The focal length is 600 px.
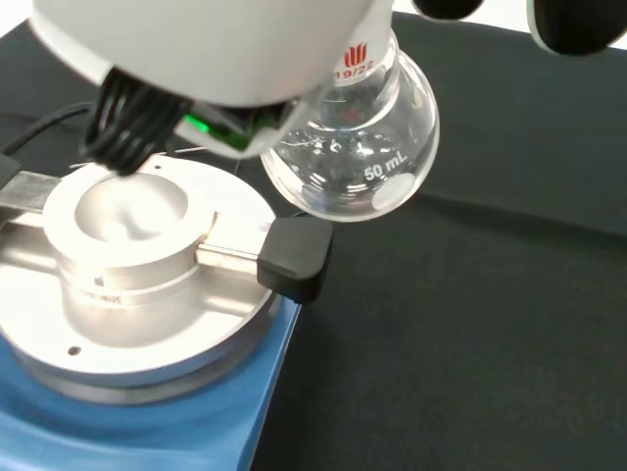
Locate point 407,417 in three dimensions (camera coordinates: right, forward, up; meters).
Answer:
(0.052, 0.345, -0.104)

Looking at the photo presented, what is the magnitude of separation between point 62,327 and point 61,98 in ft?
1.162

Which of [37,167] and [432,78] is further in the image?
[432,78]

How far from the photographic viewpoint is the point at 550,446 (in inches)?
13.27

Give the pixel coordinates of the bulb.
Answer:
[354,146]

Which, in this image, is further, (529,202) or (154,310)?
(529,202)

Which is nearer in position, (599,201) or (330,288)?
(330,288)

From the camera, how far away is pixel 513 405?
35.4cm

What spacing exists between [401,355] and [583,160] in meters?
0.276

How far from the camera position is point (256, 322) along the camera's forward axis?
28.3 centimetres

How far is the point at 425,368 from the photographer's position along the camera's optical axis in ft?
1.211

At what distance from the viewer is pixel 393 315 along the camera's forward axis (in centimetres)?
39.7

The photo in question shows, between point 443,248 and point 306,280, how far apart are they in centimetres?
20.9

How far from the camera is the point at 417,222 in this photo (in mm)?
463

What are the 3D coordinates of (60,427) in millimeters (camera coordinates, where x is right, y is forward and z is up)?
(-112, 265, -84)

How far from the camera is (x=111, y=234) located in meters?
0.290

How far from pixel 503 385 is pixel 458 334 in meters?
0.042

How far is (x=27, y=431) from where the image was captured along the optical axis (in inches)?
10.28
